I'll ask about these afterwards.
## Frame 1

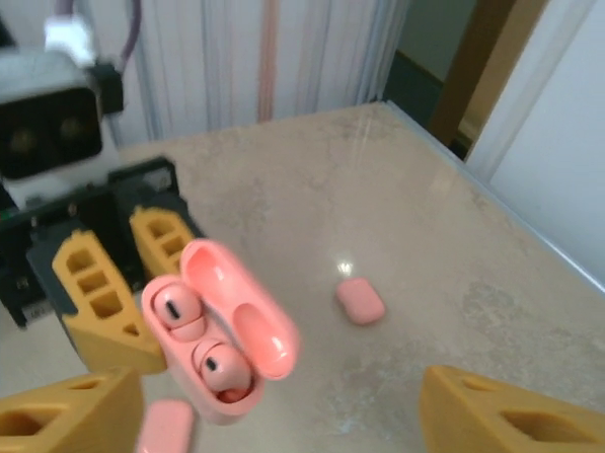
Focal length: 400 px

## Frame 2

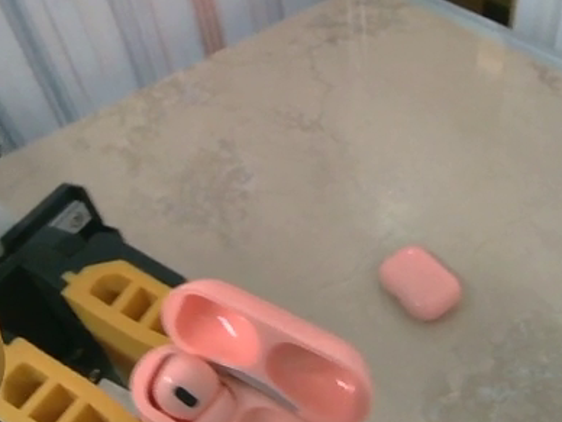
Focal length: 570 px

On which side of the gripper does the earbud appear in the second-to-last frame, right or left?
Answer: left
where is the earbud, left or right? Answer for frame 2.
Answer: left
